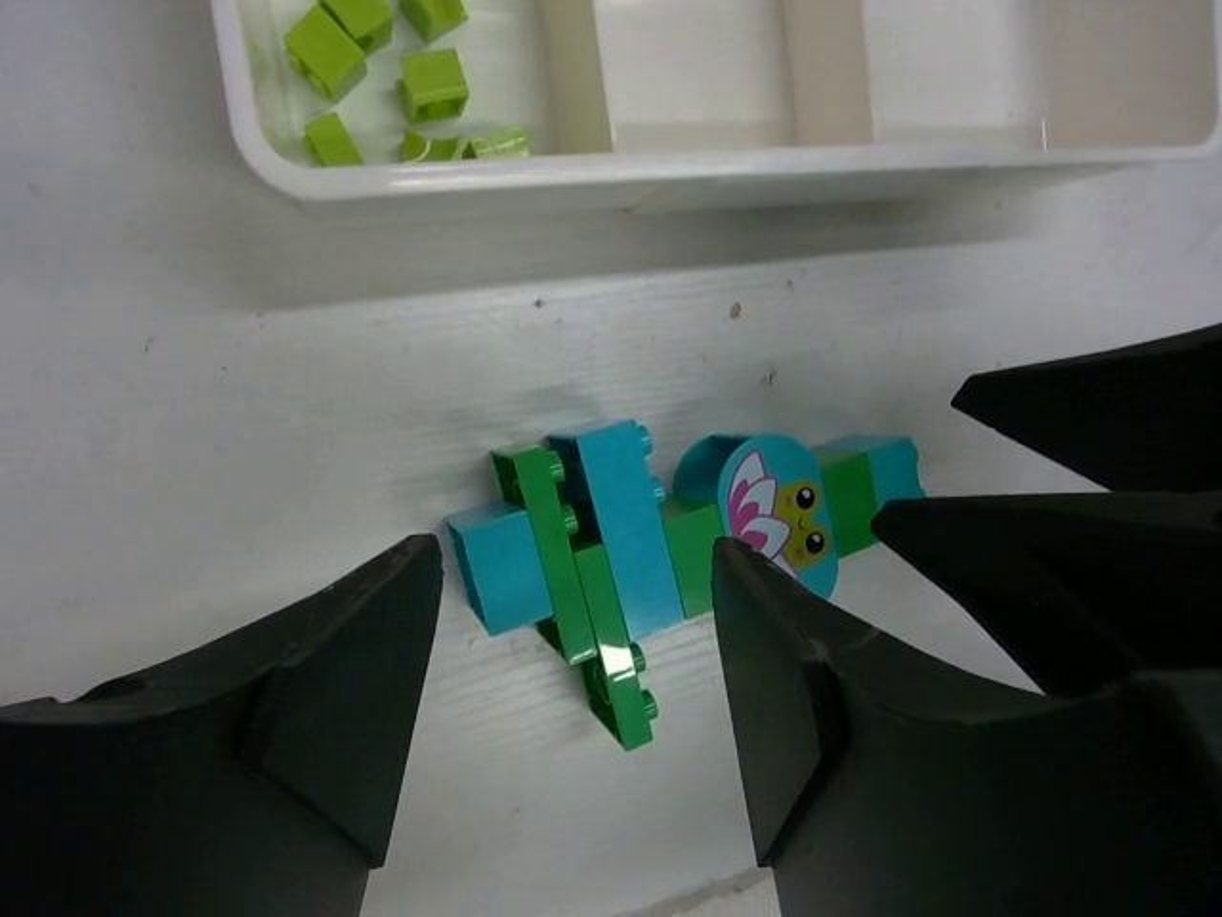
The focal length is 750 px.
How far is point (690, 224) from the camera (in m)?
0.25
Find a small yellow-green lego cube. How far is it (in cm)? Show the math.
Pixel: (329, 58)
Endpoints: (305, 75), (347, 33)
Size in the image = √((347 − 305)² + (75 − 33)²) = 59 px
Physical size ≈ 1.5 cm
Distance = focal length × physical size / size in the image = 750 × 1.5 / 59 = 19.1 cm
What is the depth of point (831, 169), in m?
0.20
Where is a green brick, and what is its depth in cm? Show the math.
Pixel: (846, 469)
Endpoints: (840, 450), (862, 549)
Size in the image = √((862 − 840)² + (549 − 450)²) = 101 px
Physical size ≈ 3.4 cm
Distance = focal length × physical size / size in the image = 750 × 3.4 / 101 = 25.2 cm
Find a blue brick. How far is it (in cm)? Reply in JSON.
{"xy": [493, 539], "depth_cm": 20.5}
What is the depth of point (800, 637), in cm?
9.2
